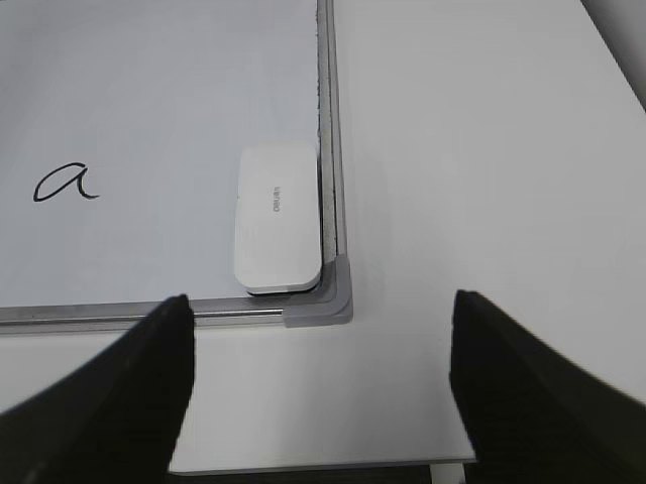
Q1. Which of these is closer to the viewer: the surface at column 571, row 38 or the surface at column 460, row 450?
A1. the surface at column 460, row 450

Q2. depth from camera for the surface at column 335, row 65
A rough figure will do.
A2. 50 centimeters

Q3. How much distance lies between the surface at column 180, row 305 and the surface at column 517, row 288, point to point? A rough figure will do.
A3. 29 centimeters

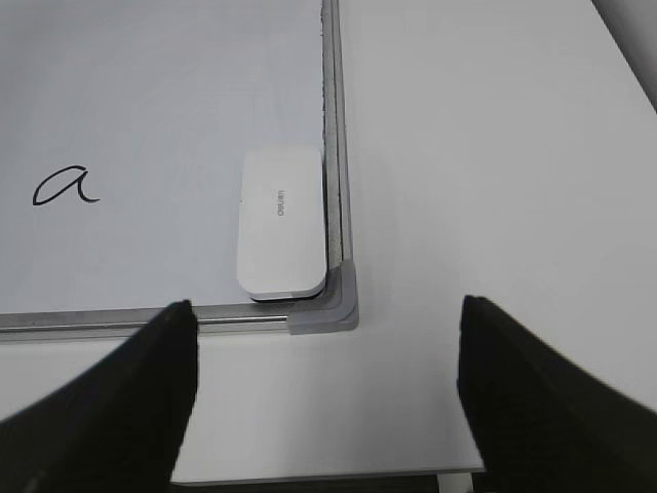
Q4. Which of these is closer to the viewer: the surface at column 333, row 471 or the surface at column 322, row 185?
A4. the surface at column 333, row 471

Q5. depth from camera for the surface at column 228, row 453
A rough figure will do.
A5. 30 centimeters

Q6. How much distance lies between the surface at column 196, row 478 and the surface at column 228, row 453, point to point? A rough figure will do.
A6. 2 centimeters

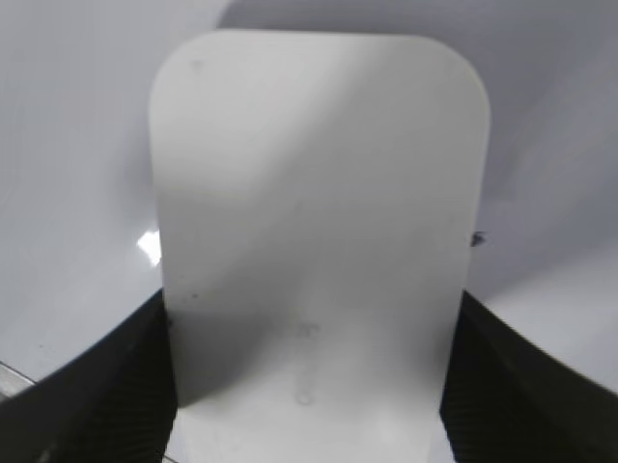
Q7. Which of these is closer to the viewer: the surface at column 542, row 208 or the surface at column 9, row 276?
A7. the surface at column 542, row 208

Q8. depth from camera for the surface at column 260, row 354
A rough figure will do.
A8. 10 centimeters

Q9. How much distance lies between the surface at column 318, row 426 and the surface at column 231, row 151, point to point? A rough figure will do.
A9. 7 centimeters

